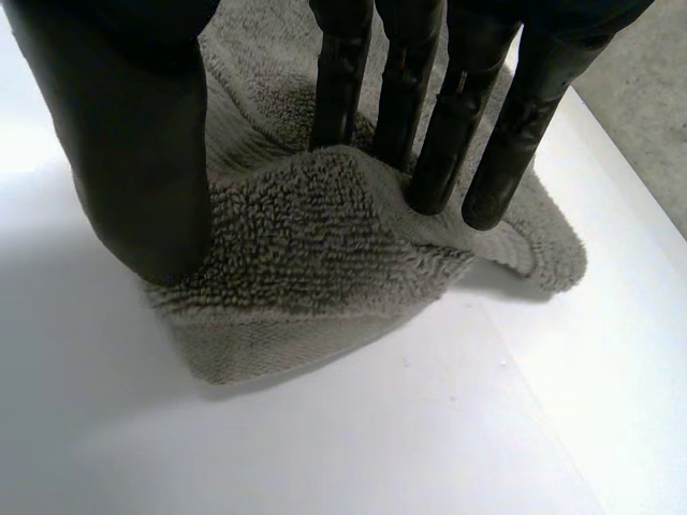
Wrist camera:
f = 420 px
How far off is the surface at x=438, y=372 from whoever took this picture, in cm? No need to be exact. 17
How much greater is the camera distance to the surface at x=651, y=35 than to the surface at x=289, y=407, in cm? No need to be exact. 43
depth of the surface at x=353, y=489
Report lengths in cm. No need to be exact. 13
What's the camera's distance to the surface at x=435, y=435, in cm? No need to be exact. 15
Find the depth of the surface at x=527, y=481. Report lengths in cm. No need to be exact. 17
